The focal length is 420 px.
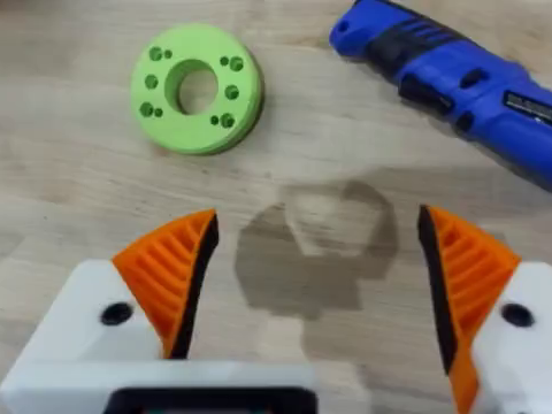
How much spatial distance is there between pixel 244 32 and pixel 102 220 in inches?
6.77

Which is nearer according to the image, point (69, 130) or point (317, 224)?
point (317, 224)

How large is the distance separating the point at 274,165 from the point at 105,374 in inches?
8.22

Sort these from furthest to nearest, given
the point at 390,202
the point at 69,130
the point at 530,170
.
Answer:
1. the point at 69,130
2. the point at 390,202
3. the point at 530,170

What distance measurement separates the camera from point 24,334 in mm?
332

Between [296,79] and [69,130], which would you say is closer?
[296,79]

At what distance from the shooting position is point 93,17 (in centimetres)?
32.4

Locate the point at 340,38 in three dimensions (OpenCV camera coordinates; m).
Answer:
(0.041, -0.106, 0.260)

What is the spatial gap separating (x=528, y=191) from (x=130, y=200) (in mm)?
278

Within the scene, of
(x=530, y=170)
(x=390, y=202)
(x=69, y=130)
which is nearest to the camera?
(x=530, y=170)

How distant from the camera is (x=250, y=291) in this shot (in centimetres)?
30.0

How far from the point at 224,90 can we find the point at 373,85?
102 millimetres

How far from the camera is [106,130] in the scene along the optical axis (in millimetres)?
321

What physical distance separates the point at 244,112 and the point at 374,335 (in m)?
0.174

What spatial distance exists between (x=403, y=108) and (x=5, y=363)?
350 millimetres

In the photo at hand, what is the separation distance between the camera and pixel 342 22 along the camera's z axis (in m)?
0.259

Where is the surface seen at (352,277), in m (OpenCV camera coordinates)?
(0.053, 0.049, 0.287)

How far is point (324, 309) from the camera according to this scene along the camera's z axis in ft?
0.951

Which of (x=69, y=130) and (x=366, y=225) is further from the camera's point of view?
(x=69, y=130)

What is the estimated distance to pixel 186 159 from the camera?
31.0cm

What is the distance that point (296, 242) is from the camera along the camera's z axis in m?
0.294

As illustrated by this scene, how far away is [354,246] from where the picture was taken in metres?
0.287

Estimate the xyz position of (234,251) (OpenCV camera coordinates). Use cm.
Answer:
(-2.9, 3.1, 30.2)
